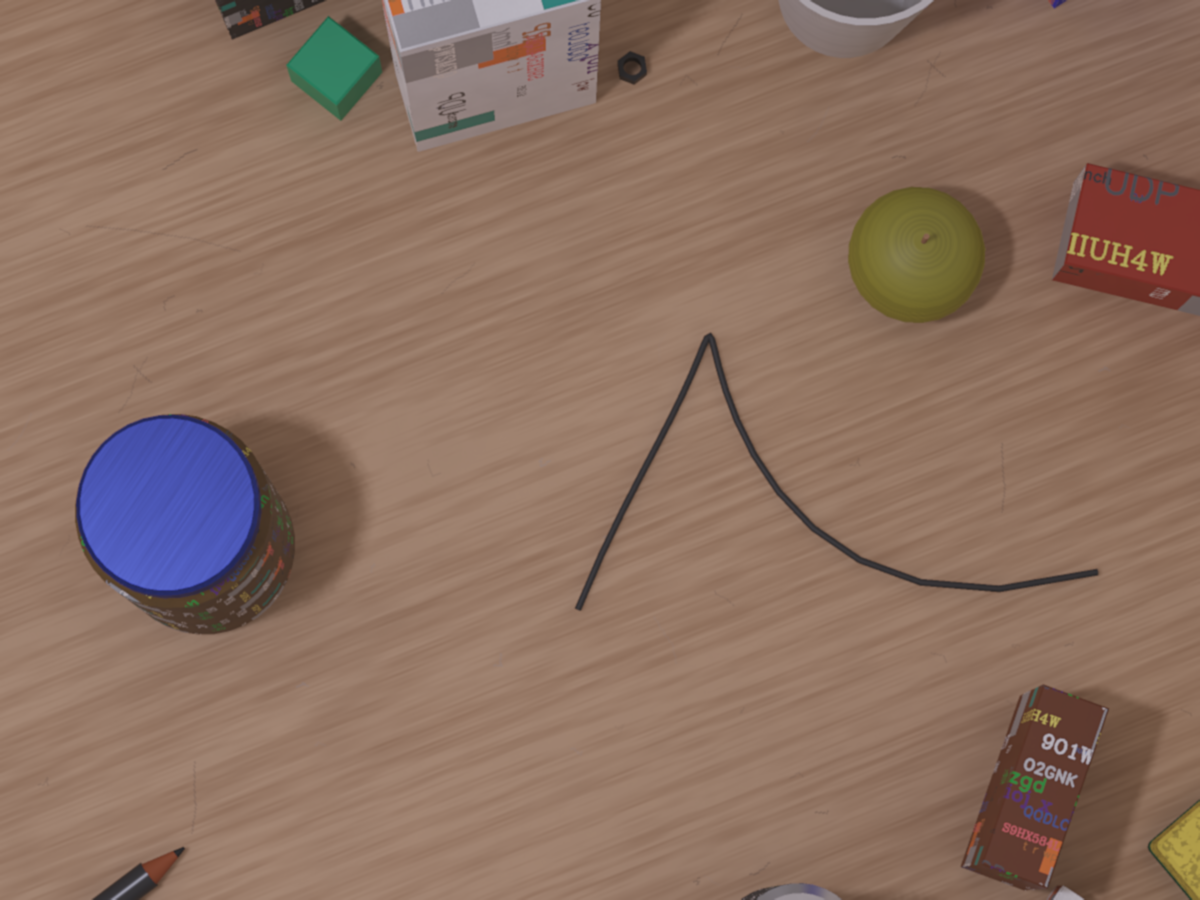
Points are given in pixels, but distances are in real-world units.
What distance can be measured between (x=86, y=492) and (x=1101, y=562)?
46.6 centimetres

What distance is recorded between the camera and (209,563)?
1.269 metres

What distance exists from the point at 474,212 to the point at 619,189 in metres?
0.068

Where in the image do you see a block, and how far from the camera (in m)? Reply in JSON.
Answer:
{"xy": [334, 68], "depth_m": 1.422}

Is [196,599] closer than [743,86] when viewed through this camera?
Yes

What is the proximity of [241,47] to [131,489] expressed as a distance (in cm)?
27.4

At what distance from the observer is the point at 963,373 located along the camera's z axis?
1436mm

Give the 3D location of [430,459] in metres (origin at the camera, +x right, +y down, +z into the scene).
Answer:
(-0.078, 0.004, 1.426)

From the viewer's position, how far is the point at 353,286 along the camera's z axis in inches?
56.61

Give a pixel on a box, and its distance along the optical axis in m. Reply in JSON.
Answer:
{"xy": [1034, 788], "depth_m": 1.337}

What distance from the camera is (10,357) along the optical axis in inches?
56.32

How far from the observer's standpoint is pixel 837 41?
141.1 centimetres

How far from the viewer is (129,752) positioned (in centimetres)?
140.4

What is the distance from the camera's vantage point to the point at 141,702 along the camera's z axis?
4.619 ft

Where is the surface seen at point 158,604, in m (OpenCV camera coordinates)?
(-0.183, 0.064, 1.285)

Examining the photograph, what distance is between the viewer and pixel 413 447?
142.7cm

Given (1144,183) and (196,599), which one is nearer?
(196,599)

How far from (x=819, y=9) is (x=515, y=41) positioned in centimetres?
14.0
